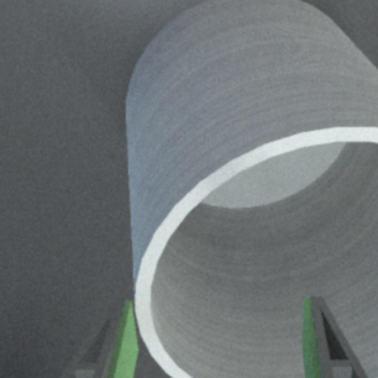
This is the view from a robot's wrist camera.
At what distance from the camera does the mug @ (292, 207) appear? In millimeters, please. 213
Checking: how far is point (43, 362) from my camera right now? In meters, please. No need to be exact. 0.26
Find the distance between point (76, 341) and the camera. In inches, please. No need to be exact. 10
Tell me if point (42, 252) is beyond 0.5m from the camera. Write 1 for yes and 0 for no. 0
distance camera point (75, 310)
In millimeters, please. 242
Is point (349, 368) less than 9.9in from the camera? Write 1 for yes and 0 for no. 1
